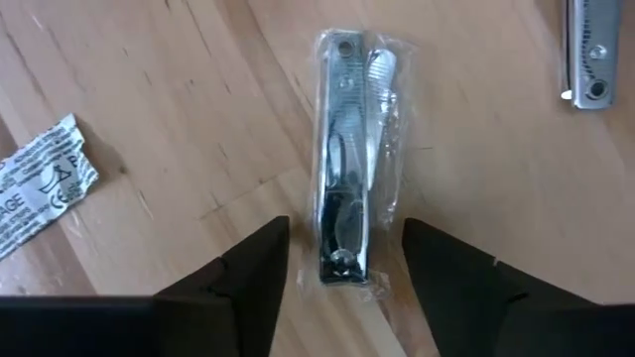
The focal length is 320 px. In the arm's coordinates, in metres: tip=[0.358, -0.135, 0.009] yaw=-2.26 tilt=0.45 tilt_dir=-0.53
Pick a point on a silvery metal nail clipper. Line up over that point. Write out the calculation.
Silvery metal nail clipper: pixel (358, 97)
Where the gripper would land: (349, 237)
Offset right in the picture: about 0.004 m
Offset up in the picture: about 0.045 m
Picture right, in the arm's axes = (cos(yaw), sin(yaw)) = (cos(-2.26), sin(-2.26)) = (-0.636, -0.772)
Picture up, in the arm's axes = (-sin(yaw), cos(yaw)) = (0.772, -0.636)
Move = offset right * picture right + offset up * picture up = 0.004 * (-0.636, -0.772) + 0.045 * (0.772, -0.636) = (0.032, -0.032) m
Goal = tip + move = (0.358, -0.135) + (0.032, -0.032) = (0.390, -0.167) m
Distance to move = sqrt(0.032^2 + (-0.032)^2) = 0.045 m
Lined up before moving (within 0.02 m)? 0.045 >= 0.02, so no
